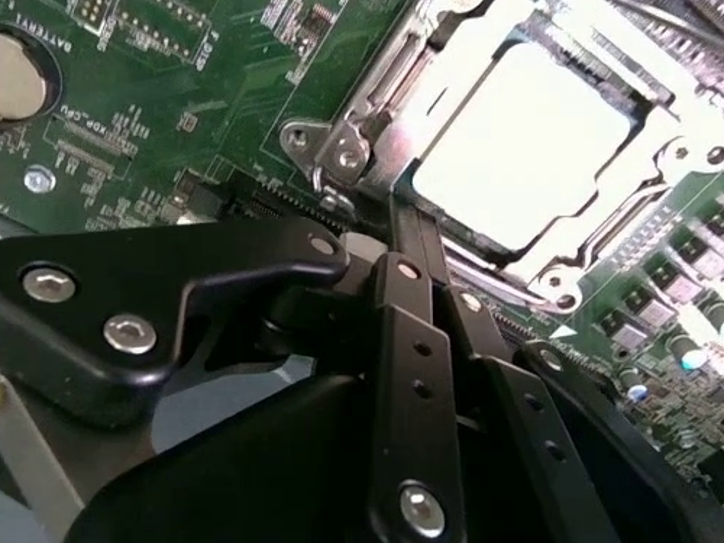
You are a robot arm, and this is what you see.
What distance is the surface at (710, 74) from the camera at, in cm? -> 14.0cm
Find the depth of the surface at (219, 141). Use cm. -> 14.6cm
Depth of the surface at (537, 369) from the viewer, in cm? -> 11.2cm
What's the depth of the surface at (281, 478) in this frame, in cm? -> 6.9cm
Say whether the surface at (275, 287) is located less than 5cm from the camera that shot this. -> nope
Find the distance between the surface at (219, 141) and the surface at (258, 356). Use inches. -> 2.5in
